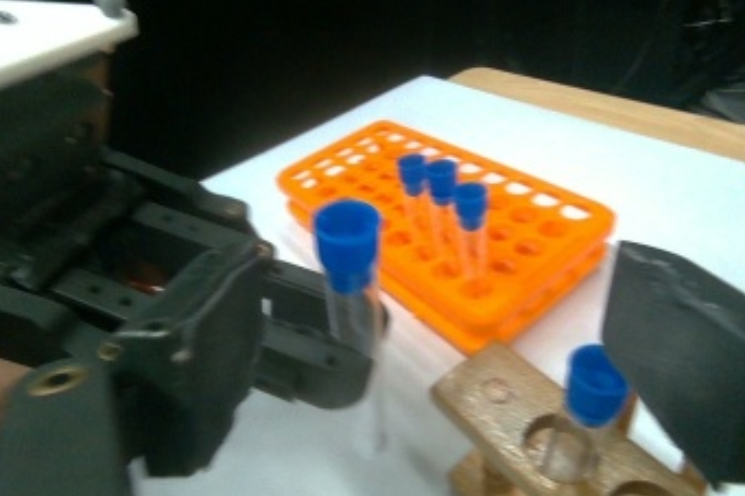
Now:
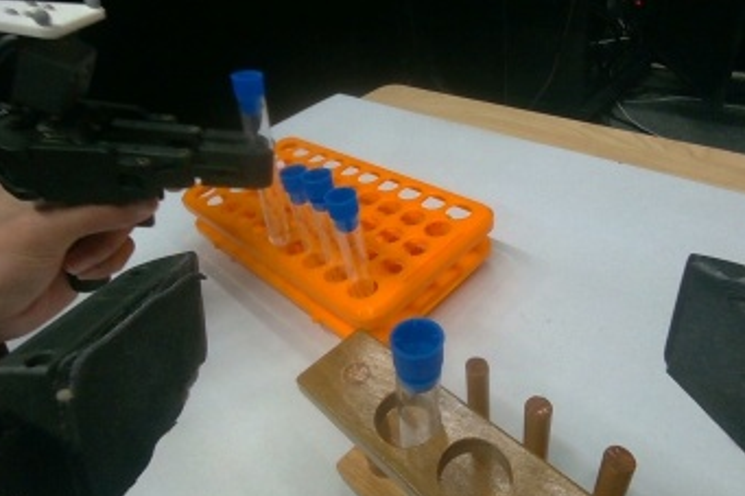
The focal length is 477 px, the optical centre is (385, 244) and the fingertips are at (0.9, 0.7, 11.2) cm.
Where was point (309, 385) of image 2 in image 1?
[444, 399]
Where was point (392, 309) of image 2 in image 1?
[507, 313]
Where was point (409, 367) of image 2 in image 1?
[592, 401]
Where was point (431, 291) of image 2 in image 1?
[543, 296]
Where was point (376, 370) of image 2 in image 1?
[520, 390]
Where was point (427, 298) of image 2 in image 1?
[538, 302]
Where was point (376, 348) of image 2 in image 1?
[517, 366]
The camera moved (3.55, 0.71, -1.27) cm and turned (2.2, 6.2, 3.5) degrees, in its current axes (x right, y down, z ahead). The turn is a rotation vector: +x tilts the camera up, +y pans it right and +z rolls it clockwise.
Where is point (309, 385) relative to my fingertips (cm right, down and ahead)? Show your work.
Match in image 1: (444, 399)
Lens distortion: small
Corrected for the turn = (444, 399) rotated by (-2.2, -6.2, -3.5) degrees = (402, 416)
Disparity in x = 402 - 309 = 93 px
Pixels from centre = 402 - 385 = 17 px
Depth = (focal length · move right - pixels from centre · move ahead) / disparity = (477 · 3.55 - 17 · (-1.27)) / 93 = (1693.35 - (-21.59)) / 93 = 1714.94 / 93 = 18.4 cm
Right of the camera = (x - centre x) · depth / focal length = (309 - 385) · 18.4 / 477 = -2.9 cm
Down from the camera = (y - centre y) · depth / focal length = (385 - 244) · 18.4 / 477 = 5.4 cm
Offset = (right, down, depth) - fingertips = (-2.9, 5.4, 18.4) - (0.9, 0.7, 11.2) = (-3.8, 4.7, 7.2) cm
If I closed now, would that point be between the fingertips? no
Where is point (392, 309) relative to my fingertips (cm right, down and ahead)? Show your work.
Match in image 1: (507, 313)
Lens distortion: small
Corrected for the turn = (507, 313) rotated by (-2.2, -6.2, -3.5) degrees = (458, 324)
Disparity in x = 458 - 392 = 66 px
Pixels from centre = 458 - 385 = 73 px
Depth = (focal length · move right - pixels from centre · move ahead) / disparity = (477 · 3.55 - 73 · (-1.27)) / 66 = (1693.35 - (-92.71)) / 66 = 1786.06 / 66 = 27.1 cm
Right of the camera = (x - centre x) · depth / focal length = (392 - 385) · 27.1 / 477 = 0.4 cm
Down from the camera = (y - centre y) · depth / focal length = (309 - 244) · 27.1 / 477 = 3.7 cm
Offset = (right, down, depth) - fingertips = (0.4, 3.7, 27.1) - (0.9, 0.7, 11.2) = (-0.5, 3.0, 15.9) cm
If I closed now, would that point be between the fingertips? no
